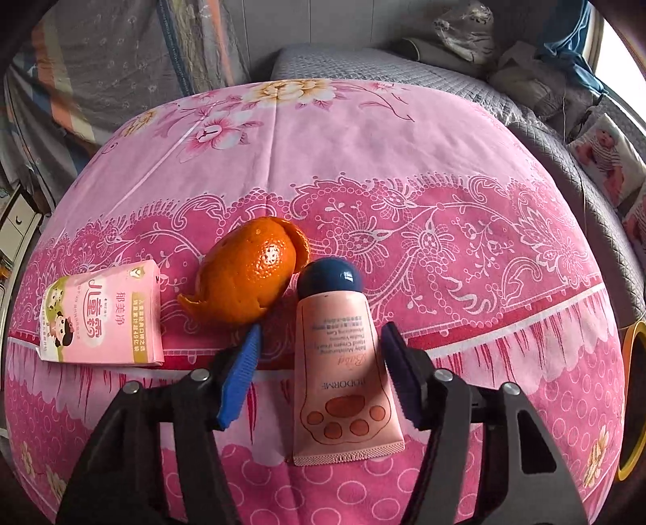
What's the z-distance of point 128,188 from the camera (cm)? 18.8
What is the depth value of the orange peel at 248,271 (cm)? 11.1
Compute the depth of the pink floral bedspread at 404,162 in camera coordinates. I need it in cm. 19.3
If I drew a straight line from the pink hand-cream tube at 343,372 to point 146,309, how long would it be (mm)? 112
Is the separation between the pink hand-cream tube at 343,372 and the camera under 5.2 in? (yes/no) yes
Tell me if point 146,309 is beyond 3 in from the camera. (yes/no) yes
